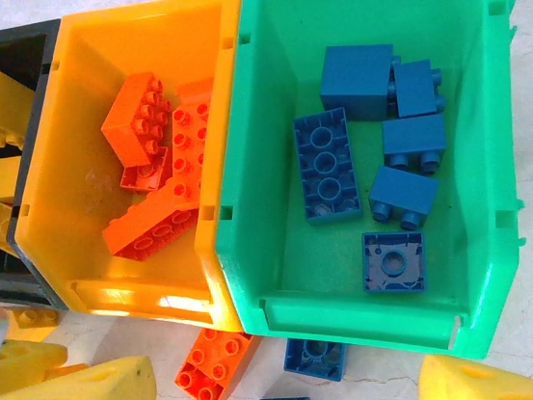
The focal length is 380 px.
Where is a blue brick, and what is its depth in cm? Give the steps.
Pixel: (321, 134)
Opposite edges: (317, 113), (334, 221)
Size in the image = sqrt((334 - 317)^2 + (221 - 113)^2) = 109 px
Real size: about 6.6 cm
Depth = focal length * real size / size in the image = 380 * 6.6 / 109 = 23.0 cm
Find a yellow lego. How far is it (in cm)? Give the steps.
Pixel: (5, 101)
Opposite edges: (4, 75), (4, 146)
Size in the image = 146 - 75 = 71 px
Real size: about 5.0 cm
Depth = focal length * real size / size in the image = 380 * 5.0 / 71 = 26.8 cm
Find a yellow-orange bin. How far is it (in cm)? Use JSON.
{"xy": [178, 40], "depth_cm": 22.7}
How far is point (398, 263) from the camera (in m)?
0.199
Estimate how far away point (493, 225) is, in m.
0.140
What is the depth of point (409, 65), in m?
0.206
